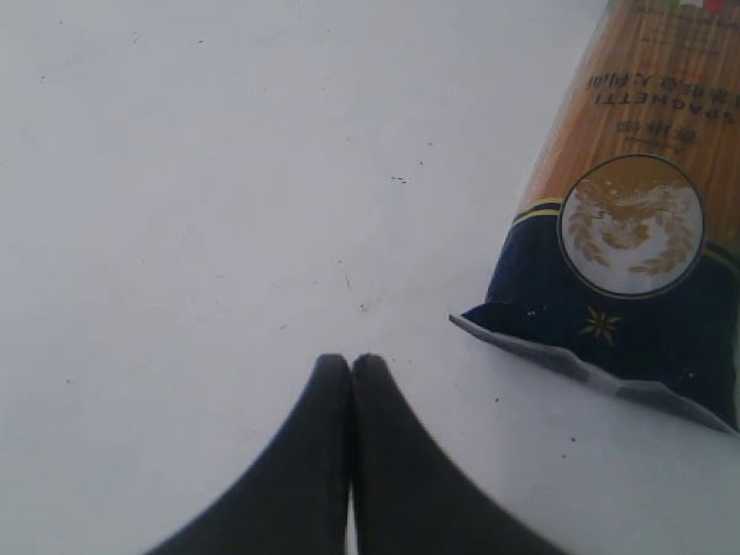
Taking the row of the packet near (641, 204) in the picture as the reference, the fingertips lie below it.
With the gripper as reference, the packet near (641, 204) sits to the right.
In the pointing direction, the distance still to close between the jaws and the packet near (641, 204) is 136 millimetres.
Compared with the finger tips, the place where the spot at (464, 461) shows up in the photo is lower.
